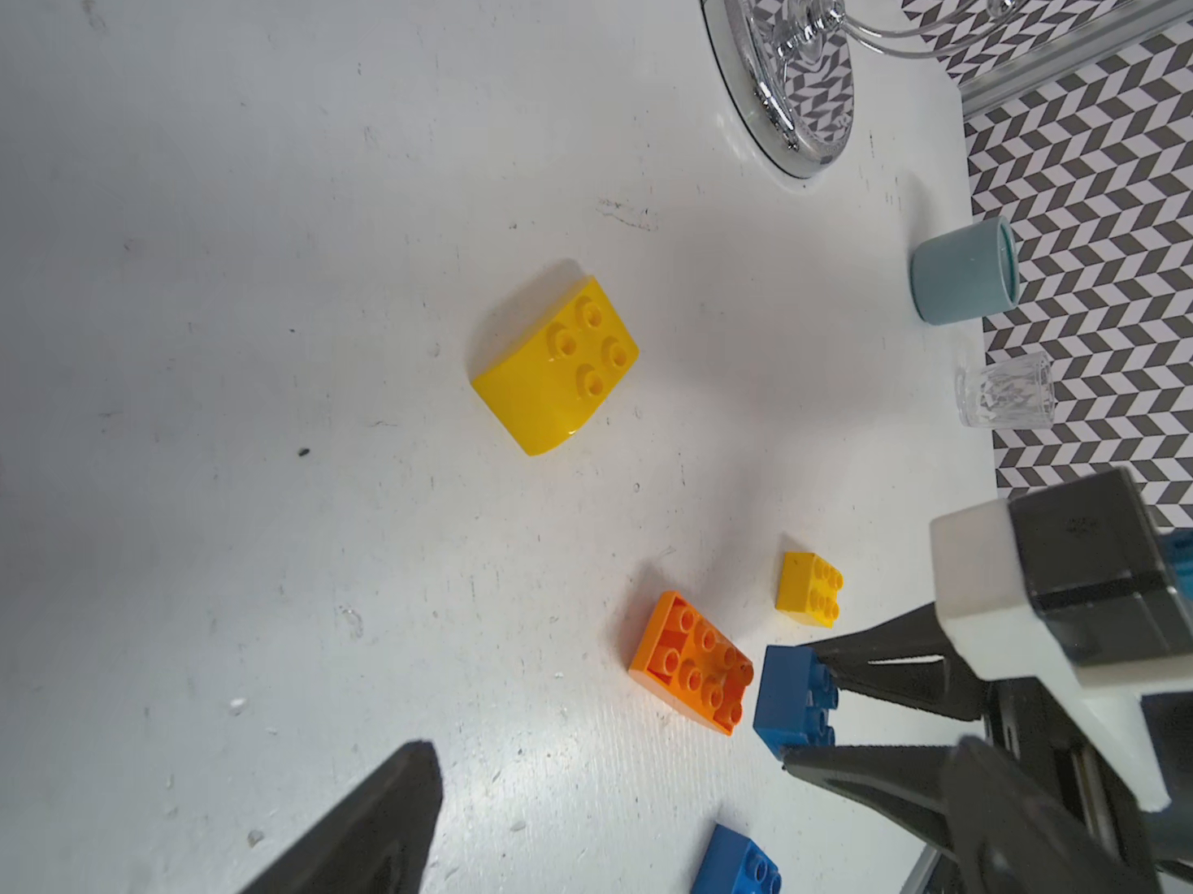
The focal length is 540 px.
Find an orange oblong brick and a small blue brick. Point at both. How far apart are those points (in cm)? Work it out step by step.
Orange oblong brick: pixel (696, 672), depth ≈ 22.6 cm
Small blue brick: pixel (799, 696), depth ≈ 21.4 cm
Difference in the image plane ≈ 3.9 cm
Depth difference = 22.6 - 21.4 = 1.2 cm
Total distance = sqrt(difference in the image plane^2 + depth difference^2) = sqrt(3.9^2 + 1.2^2) = 4.1 cm
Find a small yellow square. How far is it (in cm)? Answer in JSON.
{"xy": [809, 580], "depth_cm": 29.9}
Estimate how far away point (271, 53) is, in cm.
15.0
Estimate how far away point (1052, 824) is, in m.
0.07
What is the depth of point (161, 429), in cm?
12.8
